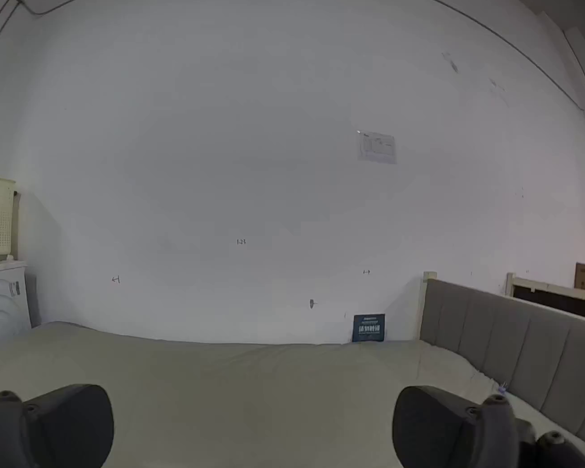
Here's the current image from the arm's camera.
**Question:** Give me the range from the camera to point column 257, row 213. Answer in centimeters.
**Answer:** 115.4 centimeters, roughly.

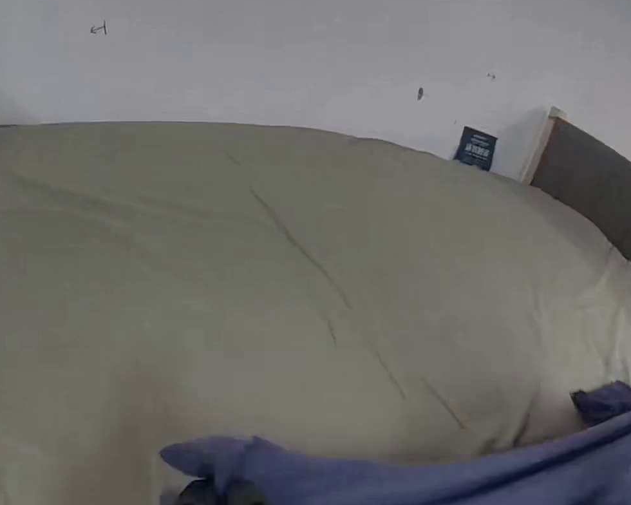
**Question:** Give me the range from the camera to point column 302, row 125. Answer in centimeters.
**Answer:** 111.7 centimeters, roughly.

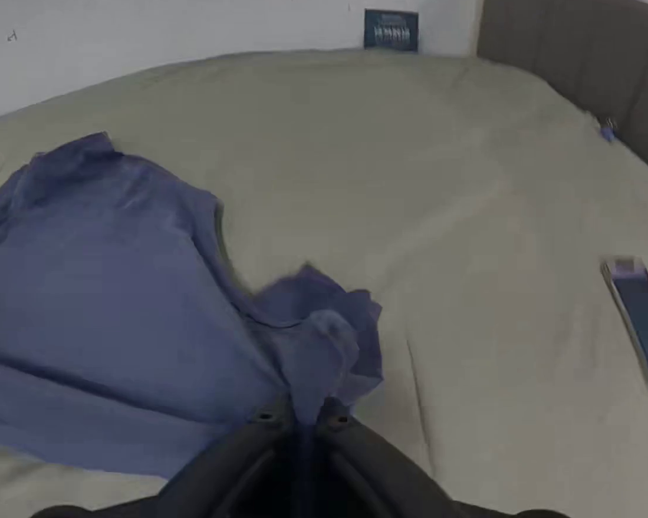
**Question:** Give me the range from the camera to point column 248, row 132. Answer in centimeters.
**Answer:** 42.4 centimeters, roughly.

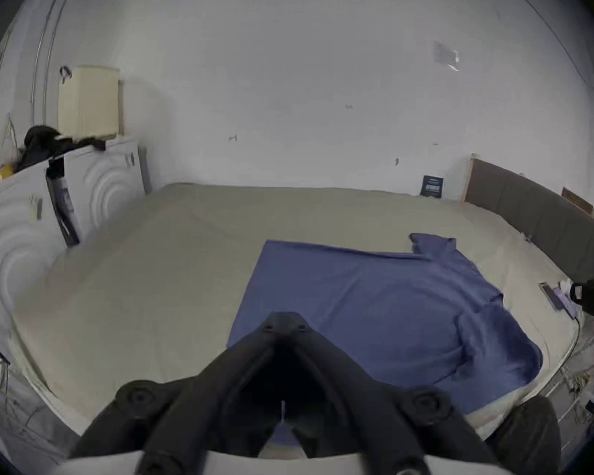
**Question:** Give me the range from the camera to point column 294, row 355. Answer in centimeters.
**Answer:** 8.4 centimeters, roughly.

